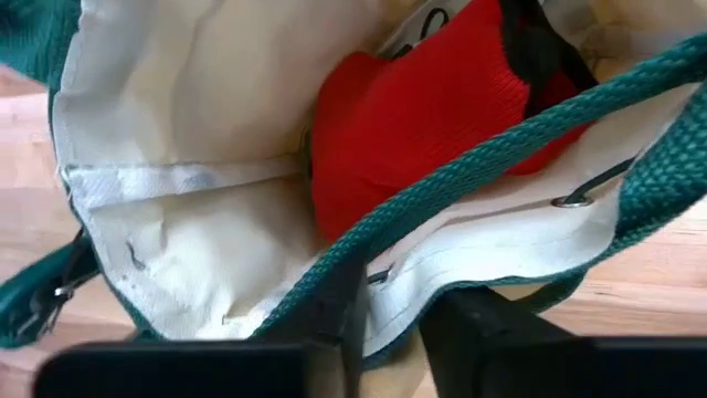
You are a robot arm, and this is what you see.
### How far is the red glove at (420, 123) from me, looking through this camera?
roughly 0.138 m

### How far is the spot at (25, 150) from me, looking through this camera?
roughly 0.348 m

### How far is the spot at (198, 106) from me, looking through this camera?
roughly 0.150 m

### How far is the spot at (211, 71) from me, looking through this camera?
roughly 0.145 m

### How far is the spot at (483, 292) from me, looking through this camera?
roughly 0.075 m

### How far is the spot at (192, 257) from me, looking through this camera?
roughly 0.150 m

